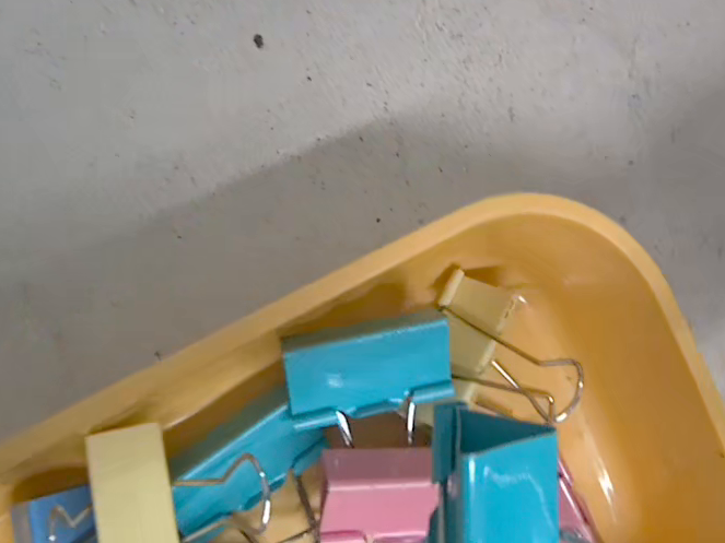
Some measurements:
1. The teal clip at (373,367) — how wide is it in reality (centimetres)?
2.6
